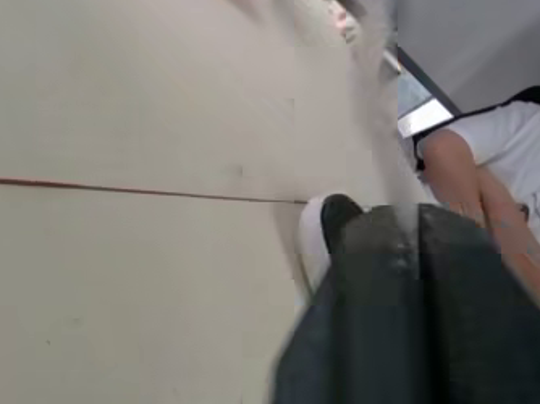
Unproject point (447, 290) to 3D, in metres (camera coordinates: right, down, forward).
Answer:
(0.019, 0.010, 0.068)

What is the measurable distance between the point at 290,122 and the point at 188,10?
88 mm

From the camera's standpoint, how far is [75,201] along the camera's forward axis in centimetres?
19.2

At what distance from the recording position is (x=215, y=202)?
0.856ft

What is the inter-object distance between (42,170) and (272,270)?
0.114m

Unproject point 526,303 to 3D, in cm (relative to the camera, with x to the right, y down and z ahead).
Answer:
(2.8, 1.1, 6.7)

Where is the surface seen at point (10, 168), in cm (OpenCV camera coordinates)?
(-6.9, -0.9, 17.8)

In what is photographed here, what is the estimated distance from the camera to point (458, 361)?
61mm

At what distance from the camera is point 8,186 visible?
0.174 m

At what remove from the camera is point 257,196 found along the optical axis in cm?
29.7

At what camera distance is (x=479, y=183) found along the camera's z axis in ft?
3.512

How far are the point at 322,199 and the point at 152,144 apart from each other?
0.118m

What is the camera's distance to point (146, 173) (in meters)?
0.231

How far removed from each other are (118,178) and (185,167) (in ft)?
0.143

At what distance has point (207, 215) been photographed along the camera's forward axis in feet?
0.822

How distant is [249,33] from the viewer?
41.2 cm
